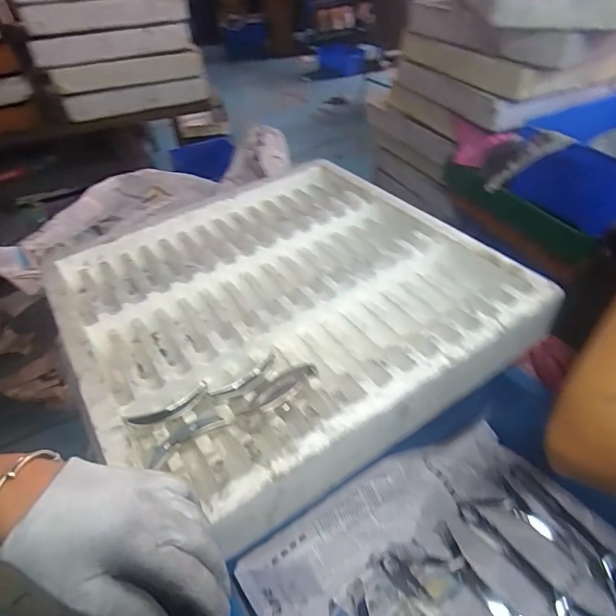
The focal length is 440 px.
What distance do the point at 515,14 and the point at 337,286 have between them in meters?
1.00

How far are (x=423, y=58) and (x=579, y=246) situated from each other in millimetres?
781

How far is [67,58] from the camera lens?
1.59 metres

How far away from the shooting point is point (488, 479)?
64.7 centimetres

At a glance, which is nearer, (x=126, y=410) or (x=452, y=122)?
(x=126, y=410)

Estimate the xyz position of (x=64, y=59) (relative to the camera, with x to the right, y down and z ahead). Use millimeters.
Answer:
(-836, -854, 1570)

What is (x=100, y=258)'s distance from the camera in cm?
74.0

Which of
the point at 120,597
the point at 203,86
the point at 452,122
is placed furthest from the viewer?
the point at 203,86

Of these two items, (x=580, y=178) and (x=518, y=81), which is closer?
(x=580, y=178)

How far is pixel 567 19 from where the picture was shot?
1.08 m

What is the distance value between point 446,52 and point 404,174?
1.701 ft

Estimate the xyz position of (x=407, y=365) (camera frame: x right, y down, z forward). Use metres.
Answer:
(0.110, 0.064, 0.479)

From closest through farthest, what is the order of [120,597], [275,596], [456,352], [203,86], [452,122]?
[120,597]
[456,352]
[275,596]
[452,122]
[203,86]

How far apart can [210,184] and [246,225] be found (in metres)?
0.32

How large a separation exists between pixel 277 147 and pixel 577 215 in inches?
31.99

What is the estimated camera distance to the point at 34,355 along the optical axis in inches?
72.90

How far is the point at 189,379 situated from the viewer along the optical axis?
510 mm

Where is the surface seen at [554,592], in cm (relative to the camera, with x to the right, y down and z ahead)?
(31.5, 36.3, 53.4)

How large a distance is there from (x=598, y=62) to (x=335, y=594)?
1.51 meters

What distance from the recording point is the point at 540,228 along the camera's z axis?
126.1 cm

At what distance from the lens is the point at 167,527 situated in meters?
0.27

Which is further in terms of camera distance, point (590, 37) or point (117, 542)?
point (590, 37)

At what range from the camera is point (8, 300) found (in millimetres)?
1981
